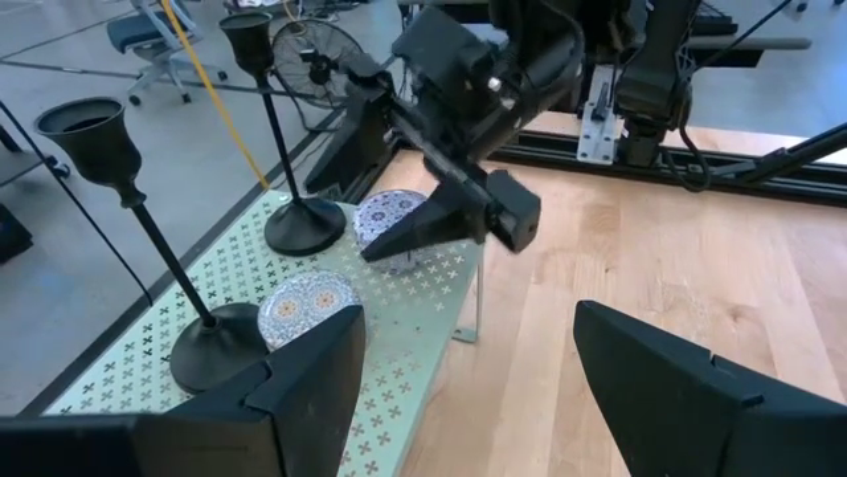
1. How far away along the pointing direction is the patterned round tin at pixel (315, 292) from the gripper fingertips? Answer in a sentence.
The patterned round tin at pixel (315, 292) lies ahead of the gripper tips, along the gripper axis, by 0.15 metres.
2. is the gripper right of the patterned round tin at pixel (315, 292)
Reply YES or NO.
YES
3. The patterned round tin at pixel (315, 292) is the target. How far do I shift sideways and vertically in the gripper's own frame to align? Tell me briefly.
Move the gripper 0.08 metres left and 0.07 metres down.
